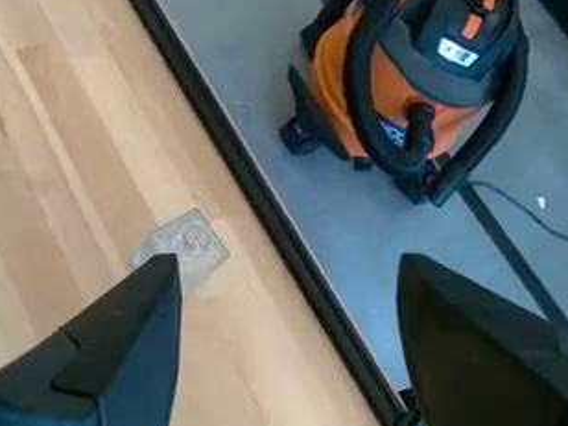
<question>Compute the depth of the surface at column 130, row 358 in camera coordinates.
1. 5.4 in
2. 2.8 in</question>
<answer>2. 2.8 in</answer>
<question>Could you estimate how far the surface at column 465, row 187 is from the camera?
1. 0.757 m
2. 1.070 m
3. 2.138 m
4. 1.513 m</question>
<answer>3. 2.138 m</answer>
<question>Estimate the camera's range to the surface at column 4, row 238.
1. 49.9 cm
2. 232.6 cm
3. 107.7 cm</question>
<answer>1. 49.9 cm</answer>
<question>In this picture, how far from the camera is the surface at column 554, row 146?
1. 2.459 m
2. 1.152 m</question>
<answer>1. 2.459 m</answer>
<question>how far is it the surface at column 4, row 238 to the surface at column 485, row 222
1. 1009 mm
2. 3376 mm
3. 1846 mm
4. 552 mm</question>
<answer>3. 1846 mm</answer>
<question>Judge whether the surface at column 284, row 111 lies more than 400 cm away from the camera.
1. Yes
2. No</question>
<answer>2. No</answer>
